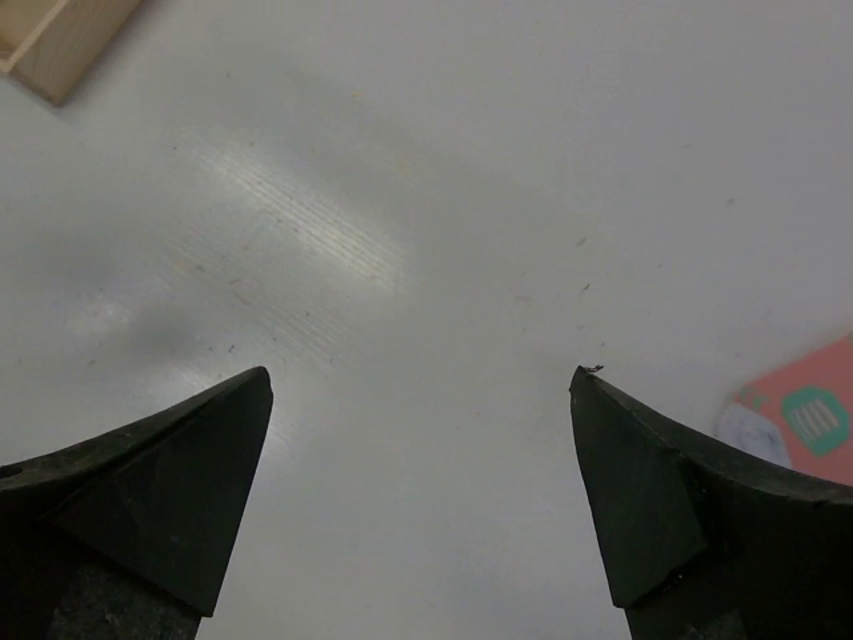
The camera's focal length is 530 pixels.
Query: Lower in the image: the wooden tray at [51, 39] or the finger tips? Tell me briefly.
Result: The finger tips are lower in the image.
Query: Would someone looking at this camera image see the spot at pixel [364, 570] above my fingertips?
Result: No.
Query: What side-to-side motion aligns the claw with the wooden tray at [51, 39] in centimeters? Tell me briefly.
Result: It comes to 29.0 centimetres to the left.
